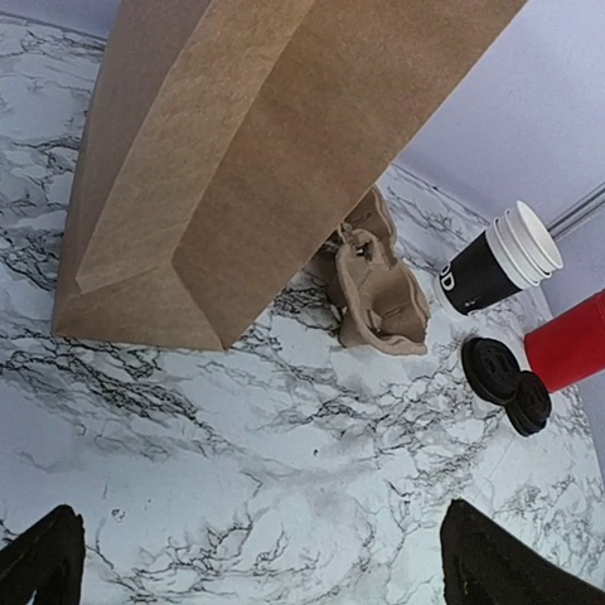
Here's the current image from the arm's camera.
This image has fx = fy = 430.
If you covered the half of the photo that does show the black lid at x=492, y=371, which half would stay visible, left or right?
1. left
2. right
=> 1.
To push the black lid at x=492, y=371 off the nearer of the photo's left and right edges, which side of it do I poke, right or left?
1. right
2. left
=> 2.
